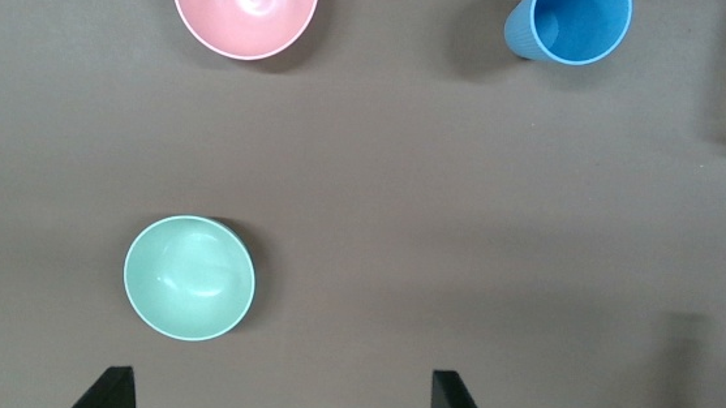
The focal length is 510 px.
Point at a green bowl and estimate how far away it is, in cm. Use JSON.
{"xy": [189, 270], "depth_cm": 56.3}
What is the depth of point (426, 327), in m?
0.57
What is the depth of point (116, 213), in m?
0.56
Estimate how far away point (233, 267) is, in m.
0.56
